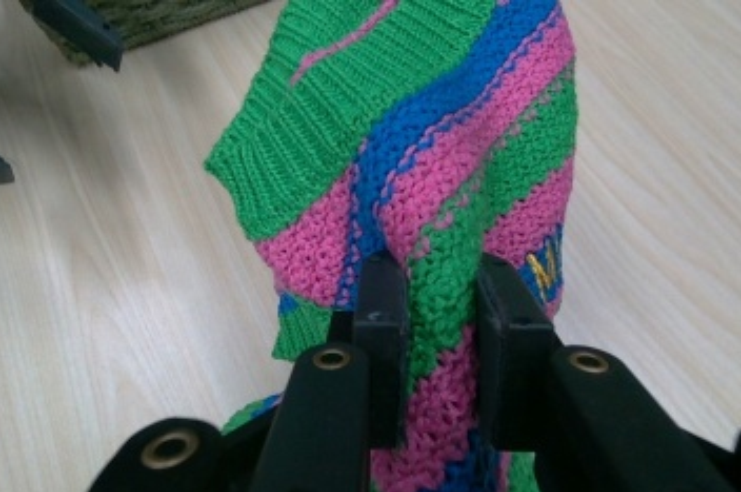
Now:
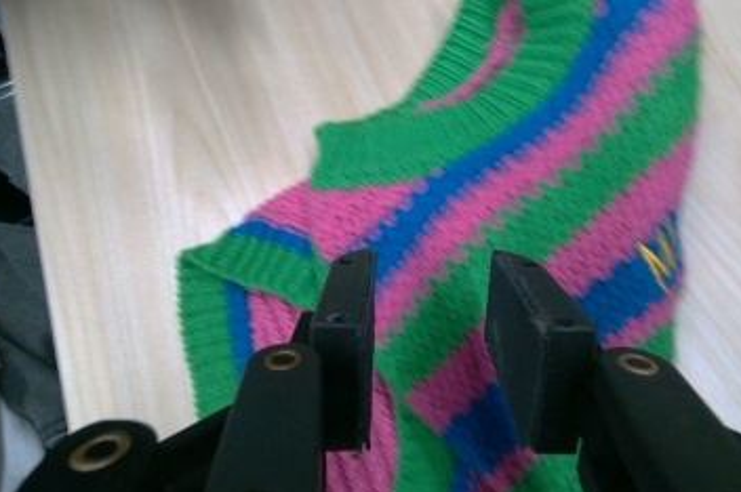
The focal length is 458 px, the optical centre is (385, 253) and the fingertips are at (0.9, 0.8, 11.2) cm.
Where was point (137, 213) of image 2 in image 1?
[43, 326]
